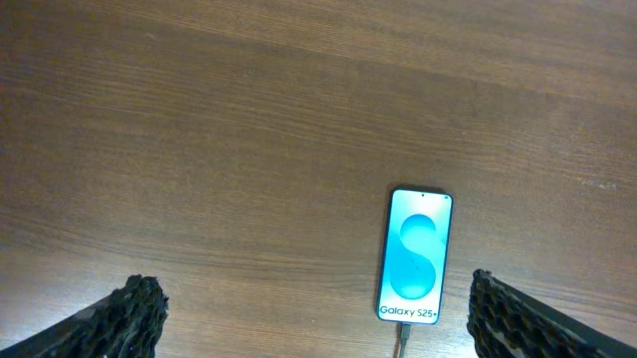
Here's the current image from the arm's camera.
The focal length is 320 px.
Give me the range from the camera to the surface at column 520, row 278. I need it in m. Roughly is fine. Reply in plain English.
The camera is separated from the surface at column 520, row 278 by 0.40 metres.

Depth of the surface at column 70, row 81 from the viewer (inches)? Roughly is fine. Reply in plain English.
The surface at column 70, row 81 is at a depth of 14 inches.

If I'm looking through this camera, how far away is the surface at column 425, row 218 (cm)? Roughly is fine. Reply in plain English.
The distance between the lens and the surface at column 425, row 218 is 38 centimetres.

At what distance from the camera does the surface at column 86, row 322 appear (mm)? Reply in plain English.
In this image, the depth of the surface at column 86, row 322 is roughly 66 millimetres.

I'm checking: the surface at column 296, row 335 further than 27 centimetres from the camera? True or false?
true

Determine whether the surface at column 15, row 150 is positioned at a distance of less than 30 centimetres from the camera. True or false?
false

